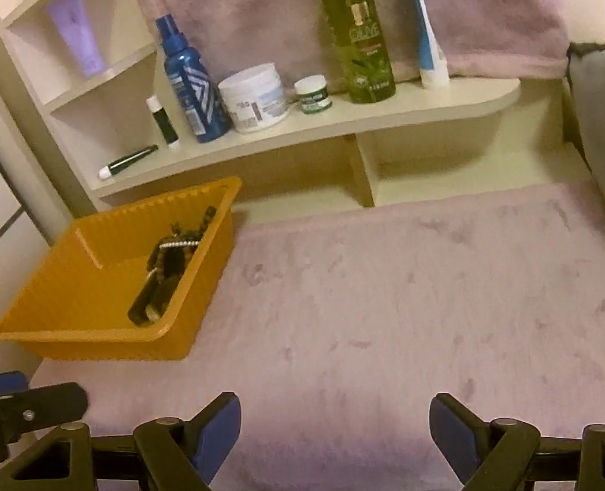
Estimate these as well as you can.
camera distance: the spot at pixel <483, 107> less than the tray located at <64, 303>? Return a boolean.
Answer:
true
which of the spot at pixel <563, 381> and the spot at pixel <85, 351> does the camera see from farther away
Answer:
the spot at pixel <85, 351>
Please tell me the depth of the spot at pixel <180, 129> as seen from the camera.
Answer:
approx. 511 mm
